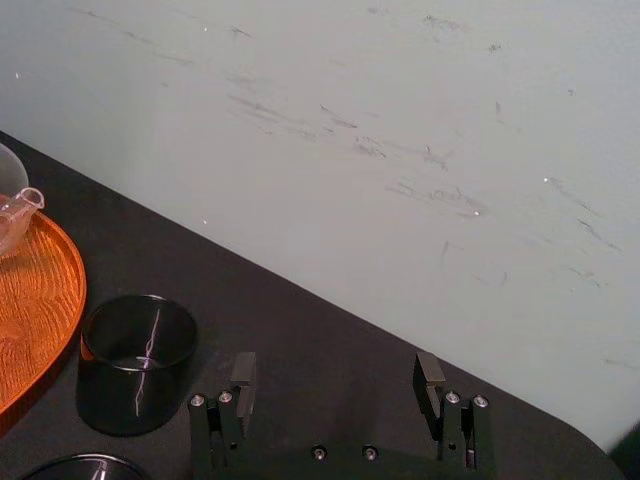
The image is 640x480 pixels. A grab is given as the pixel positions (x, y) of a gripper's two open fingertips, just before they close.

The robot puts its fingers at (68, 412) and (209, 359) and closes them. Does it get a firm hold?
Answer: Yes

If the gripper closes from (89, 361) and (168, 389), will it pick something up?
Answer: No

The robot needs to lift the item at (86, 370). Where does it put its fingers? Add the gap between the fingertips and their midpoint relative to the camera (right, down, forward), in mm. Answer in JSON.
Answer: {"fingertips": [[57, 357], [206, 369]], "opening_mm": 88, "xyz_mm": [-118, 75, 249]}

